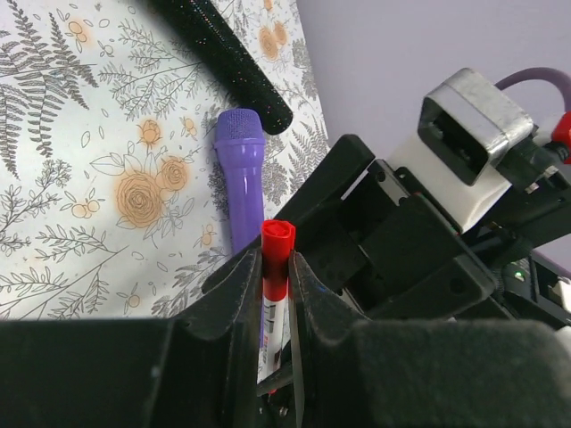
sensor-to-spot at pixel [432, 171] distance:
7in.
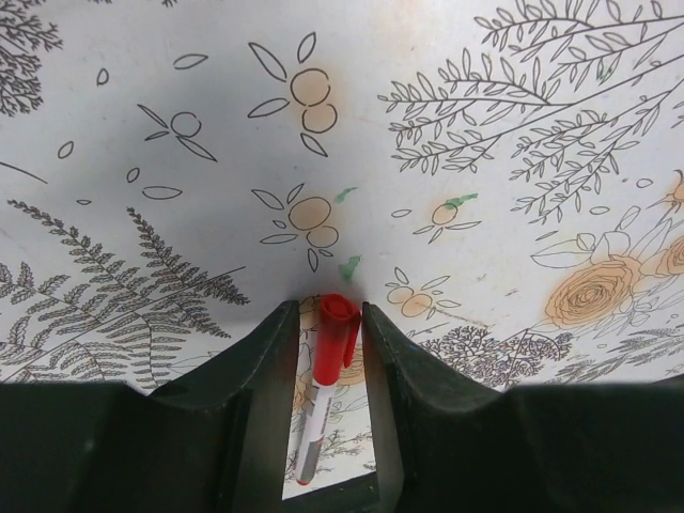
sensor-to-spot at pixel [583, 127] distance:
5in.
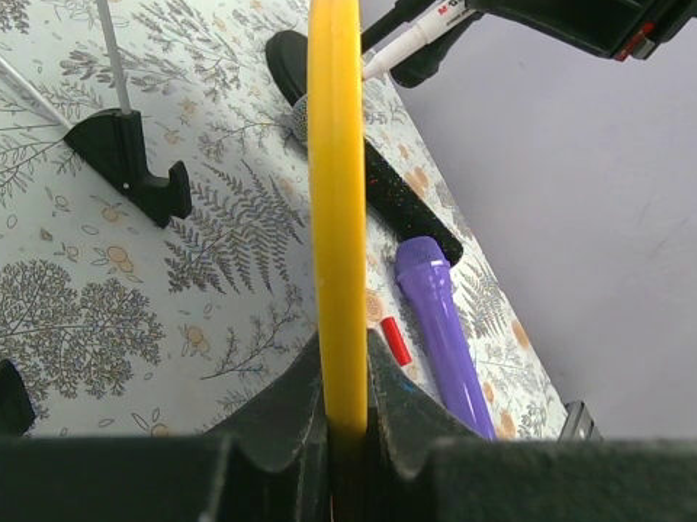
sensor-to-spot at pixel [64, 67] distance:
13in.
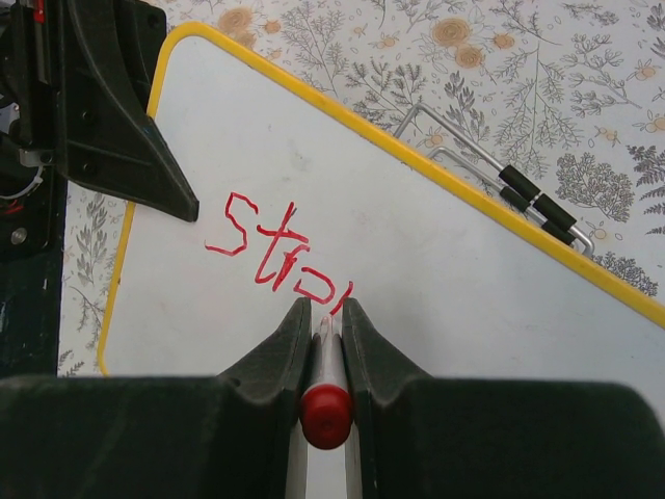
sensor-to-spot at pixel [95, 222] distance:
17in.
